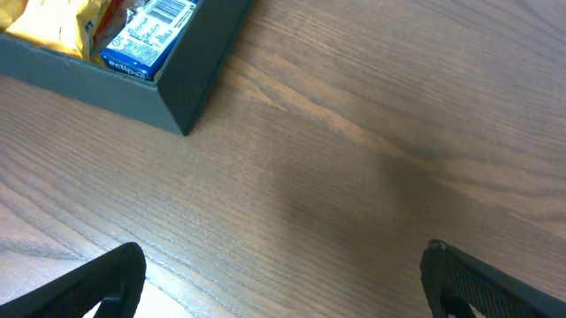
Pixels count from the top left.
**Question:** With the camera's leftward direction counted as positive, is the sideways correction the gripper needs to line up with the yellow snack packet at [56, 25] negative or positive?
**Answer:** positive

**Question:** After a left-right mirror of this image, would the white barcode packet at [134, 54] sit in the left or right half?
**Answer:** right

